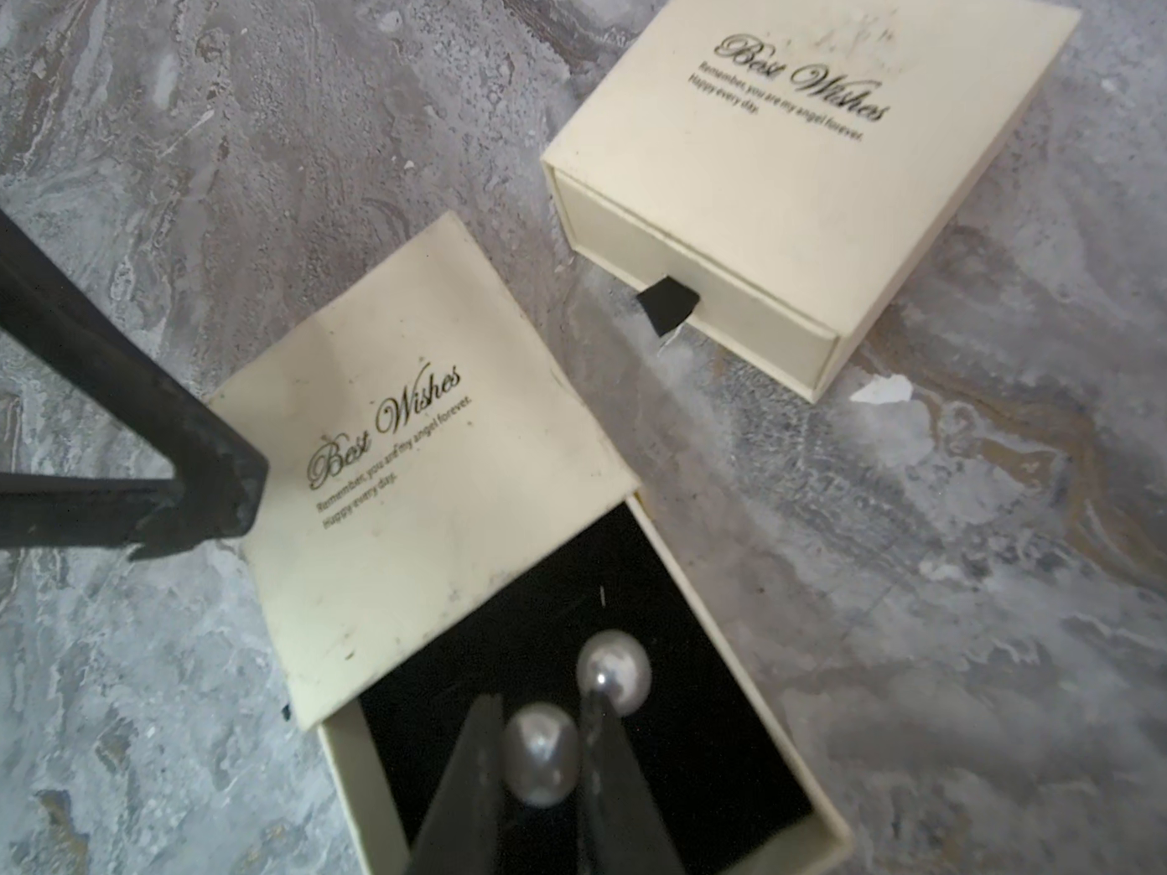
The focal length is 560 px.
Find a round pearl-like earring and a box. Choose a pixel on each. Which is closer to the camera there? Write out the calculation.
Round pearl-like earring: at (536, 745), depth ~ 7.9 cm
Box: at (770, 158), depth ~ 11.8 cm
Comparison: 7.9 < 11.8
Answer: round pearl-like earring
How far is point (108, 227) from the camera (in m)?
0.227
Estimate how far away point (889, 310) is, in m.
0.137
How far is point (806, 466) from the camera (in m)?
0.131
